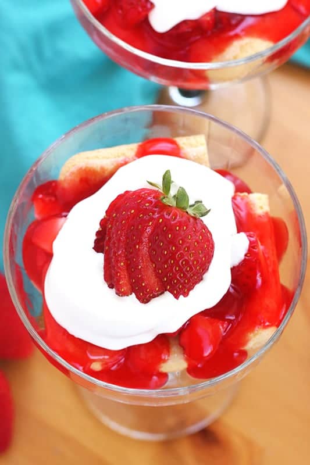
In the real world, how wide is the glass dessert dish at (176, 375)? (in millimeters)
110 millimeters

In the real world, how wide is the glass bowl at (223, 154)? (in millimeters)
114 millimeters

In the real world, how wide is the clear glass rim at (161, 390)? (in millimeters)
106 millimeters

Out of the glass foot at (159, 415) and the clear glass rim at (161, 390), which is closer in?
The clear glass rim is the nearer one.

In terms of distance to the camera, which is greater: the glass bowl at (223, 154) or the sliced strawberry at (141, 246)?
The glass bowl is deeper.

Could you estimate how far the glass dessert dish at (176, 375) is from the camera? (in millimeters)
The depth is 402 millimeters.

